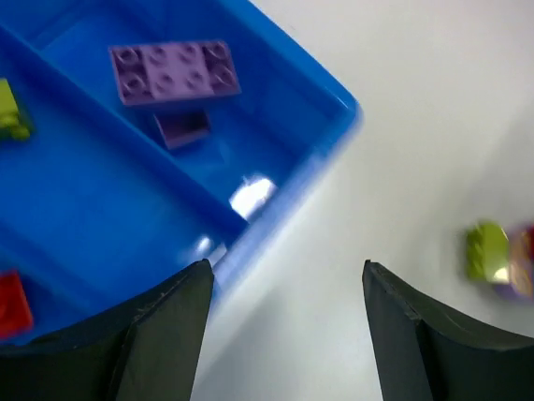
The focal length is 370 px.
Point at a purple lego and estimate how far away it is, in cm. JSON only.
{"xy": [178, 74], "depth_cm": 19.6}
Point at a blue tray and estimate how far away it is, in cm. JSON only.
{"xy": [107, 213], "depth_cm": 23.1}
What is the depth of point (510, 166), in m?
0.35
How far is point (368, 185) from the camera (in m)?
0.30
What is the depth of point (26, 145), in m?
0.22
